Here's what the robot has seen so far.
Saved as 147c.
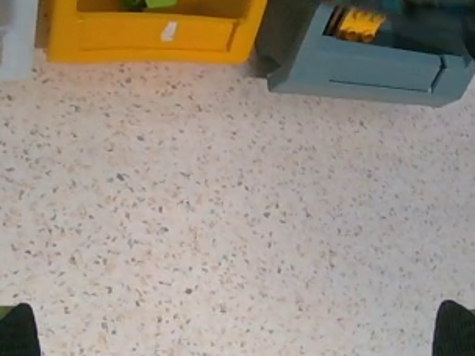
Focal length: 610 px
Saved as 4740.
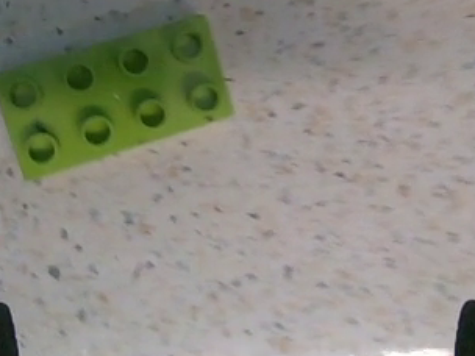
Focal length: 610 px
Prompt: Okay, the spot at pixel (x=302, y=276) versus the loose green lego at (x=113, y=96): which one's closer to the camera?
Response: The loose green lego at (x=113, y=96) is closer to the camera.

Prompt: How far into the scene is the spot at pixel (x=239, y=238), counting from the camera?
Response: About 19.6 cm.

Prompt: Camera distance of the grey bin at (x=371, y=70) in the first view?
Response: Roughly 38.3 cm from the viewpoint.

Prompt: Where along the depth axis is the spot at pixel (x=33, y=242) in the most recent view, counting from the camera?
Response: Approximately 18.4 cm.

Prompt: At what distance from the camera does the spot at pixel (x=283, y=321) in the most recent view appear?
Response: I'd estimate 20.3 cm.

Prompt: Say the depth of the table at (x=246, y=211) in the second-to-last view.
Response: The camera is 37.8 cm from the table at (x=246, y=211) in the second-to-last view.

